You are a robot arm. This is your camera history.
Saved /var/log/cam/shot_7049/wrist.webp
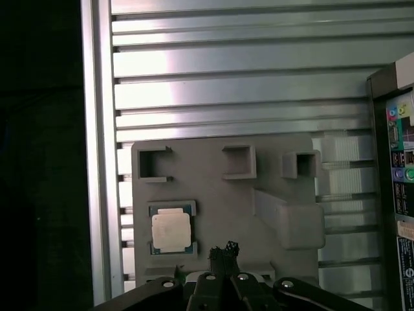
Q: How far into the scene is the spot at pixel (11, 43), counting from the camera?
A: 114.9 centimeters.
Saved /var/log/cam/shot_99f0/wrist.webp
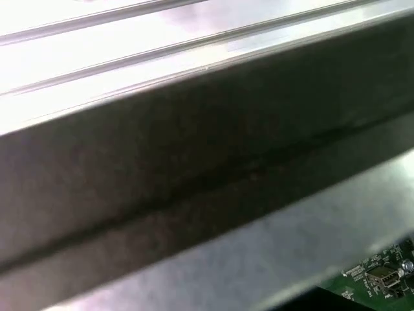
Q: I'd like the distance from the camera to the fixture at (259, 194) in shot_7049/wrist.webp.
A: Depth: 27.6 centimeters.
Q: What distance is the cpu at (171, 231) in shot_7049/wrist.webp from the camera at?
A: Roughly 28.8 centimeters.
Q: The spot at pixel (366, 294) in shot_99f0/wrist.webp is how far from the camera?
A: 18.0 centimeters or so.
